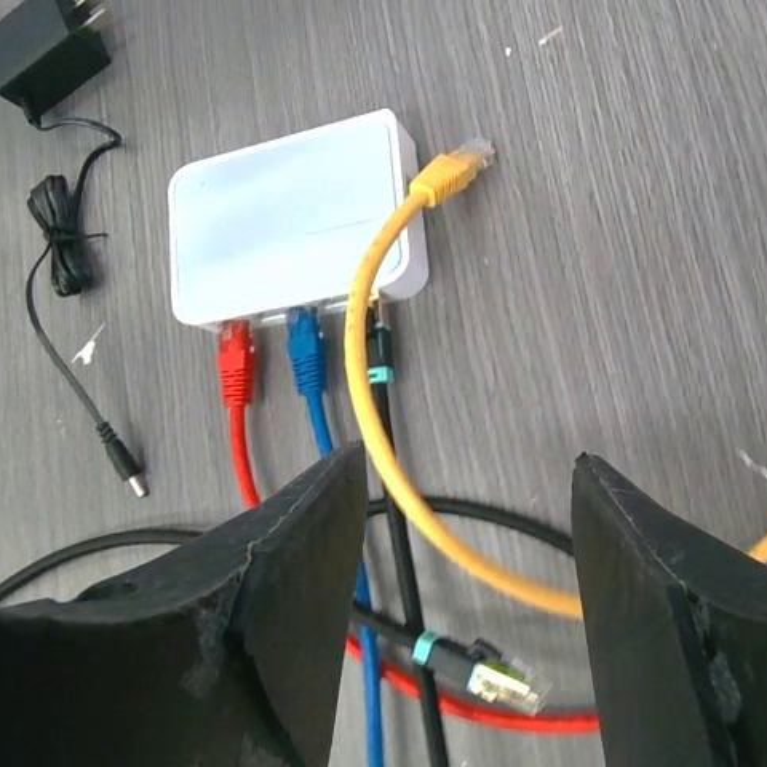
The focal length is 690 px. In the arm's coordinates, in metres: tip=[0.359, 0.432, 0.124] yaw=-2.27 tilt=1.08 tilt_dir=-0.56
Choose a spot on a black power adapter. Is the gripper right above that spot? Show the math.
Black power adapter: pixel (40, 48)
Where the gripper would land: (540, 482)
Offset right in the image ≈ -0.226 m
Offset up in the image ≈ 0.198 m
Image right, in the arm's axes = (cos(yaw), sin(yaw)) = (cos(-2.27), sin(-2.27)) = (-0.644, -0.765)
Image up, in the arm's axes = (-sin(yaw), cos(yaw)) = (0.765, -0.644)
Move = offset right * image right + offset up * image up = -0.226 * (-0.644, -0.765) + 0.198 * (0.765, -0.644) = (0.297, 0.045) m
Goal = tip + move = (0.359, 0.432) + (0.297, 0.045) = (0.656, 0.477) m
Length of the move = sqrt(0.297^2 + 0.045^2) = 0.300 m
Lined up (within 0.02 m)? 0.300 >= 0.02, so no
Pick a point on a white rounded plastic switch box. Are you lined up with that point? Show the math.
White rounded plastic switch box: pixel (285, 203)
Where the gripper would land: (540, 482)
Offset right in the image ≈ -0.096 m
Offset up in the image ≈ 0.108 m
Image right, in the arm's axes = (cos(yaw), sin(yaw)) = (cos(-2.27), sin(-2.27)) = (-0.644, -0.765)
Image up, in the arm's axes = (-sin(yaw), cos(yaw)) = (0.765, -0.644)
Move = offset right * image right + offset up * image up = -0.096 * (-0.644, -0.765) + 0.108 * (0.765, -0.644) = (0.144, 0.004) m
Goal = tip + move = (0.359, 0.432) + (0.144, 0.004) = (0.503, 0.436) m
Length of the move = sqrt(0.144^2 + 0.004^2) = 0.144 m
Lined up (within 0.02 m)? 0.144 >= 0.02, so no
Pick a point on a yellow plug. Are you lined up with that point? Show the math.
Yellow plug: pixel (454, 168)
Where the gripper would land: (540, 482)
Offset right in the image ≈ -0.026 m
Offset up in the image ≈ 0.112 m
Image right, in the arm's axes = (cos(yaw), sin(yaw)) = (cos(-2.27), sin(-2.27)) = (-0.644, -0.765)
Image up, in the arm's axes = (-sin(yaw), cos(yaw)) = (0.765, -0.644)
Move = offset right * image right + offset up * image up = -0.026 * (-0.644, -0.765) + 0.112 * (0.765, -0.644) = (0.102, -0.052) m
Goal = tip + move = (0.359, 0.432) + (0.102, -0.052) = (0.461, 0.380) m
Length of the move = sqrt(0.102^2 + (-0.052)^2) = 0.114 m
Lined up (within 0.02 m)? 0.114 >= 0.02, so no
